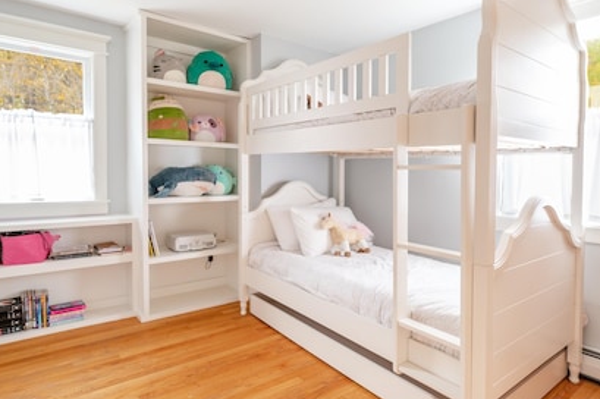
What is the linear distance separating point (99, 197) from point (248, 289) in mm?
1410

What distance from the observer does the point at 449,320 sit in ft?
5.50

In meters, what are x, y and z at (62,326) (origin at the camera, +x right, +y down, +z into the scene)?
(-1.71, 0.91, 2.75)

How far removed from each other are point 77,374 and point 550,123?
113 inches

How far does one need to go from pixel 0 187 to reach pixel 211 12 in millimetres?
1958

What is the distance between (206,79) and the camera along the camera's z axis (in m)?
3.16

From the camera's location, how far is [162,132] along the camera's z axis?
2983 millimetres

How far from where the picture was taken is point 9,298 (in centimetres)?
272

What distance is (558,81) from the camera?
1.84 metres

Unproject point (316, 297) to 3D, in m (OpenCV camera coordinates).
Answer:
(0.10, 0.60, 2.35)

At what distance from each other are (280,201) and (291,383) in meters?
1.57

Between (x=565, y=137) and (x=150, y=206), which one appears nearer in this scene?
(x=565, y=137)

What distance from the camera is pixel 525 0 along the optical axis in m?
1.58

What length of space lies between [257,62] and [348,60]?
4.66 feet

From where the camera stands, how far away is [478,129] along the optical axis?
1.44m

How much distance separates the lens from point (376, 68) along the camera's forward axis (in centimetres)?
347

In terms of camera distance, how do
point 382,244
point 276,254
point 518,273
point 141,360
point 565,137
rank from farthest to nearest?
point 382,244 > point 276,254 > point 141,360 > point 565,137 > point 518,273

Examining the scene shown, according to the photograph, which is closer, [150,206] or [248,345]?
[248,345]

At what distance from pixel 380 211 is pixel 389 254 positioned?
700 millimetres

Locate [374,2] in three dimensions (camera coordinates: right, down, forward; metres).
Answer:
(0.53, -1.38, 2.62)

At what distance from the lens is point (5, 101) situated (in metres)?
2.69

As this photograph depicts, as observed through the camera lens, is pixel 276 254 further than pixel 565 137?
Yes

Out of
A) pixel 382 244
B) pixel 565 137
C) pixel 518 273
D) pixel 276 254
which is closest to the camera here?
pixel 518 273
